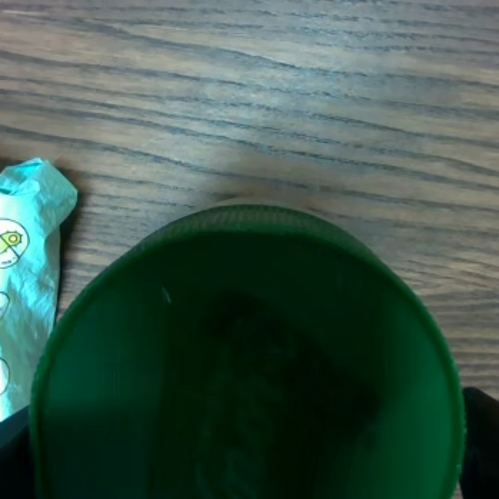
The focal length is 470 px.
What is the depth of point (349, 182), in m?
0.147
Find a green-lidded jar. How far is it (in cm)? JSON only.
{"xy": [245, 379], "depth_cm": 6.6}
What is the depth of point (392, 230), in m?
0.150
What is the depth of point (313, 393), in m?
0.066
